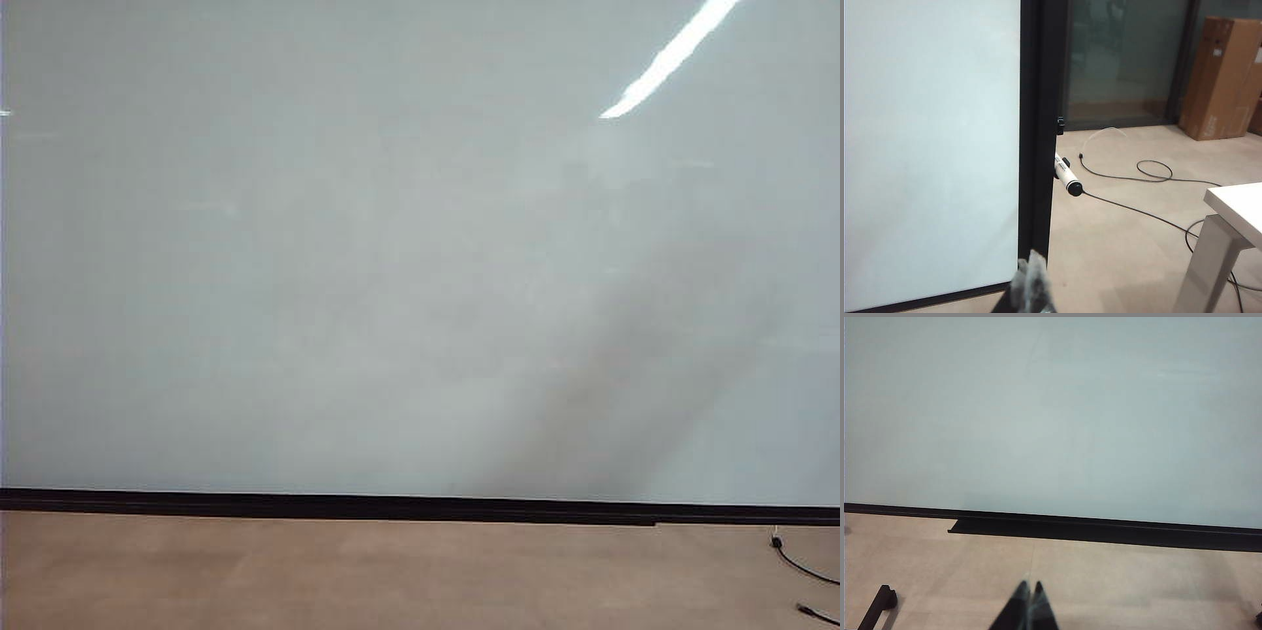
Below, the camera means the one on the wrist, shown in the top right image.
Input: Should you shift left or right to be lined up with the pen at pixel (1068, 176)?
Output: right
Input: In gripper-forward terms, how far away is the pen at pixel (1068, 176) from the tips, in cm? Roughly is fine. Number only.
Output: 18
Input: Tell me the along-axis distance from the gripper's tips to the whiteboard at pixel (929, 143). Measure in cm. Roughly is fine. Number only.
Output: 18
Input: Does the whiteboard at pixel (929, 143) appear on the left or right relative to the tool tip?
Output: left
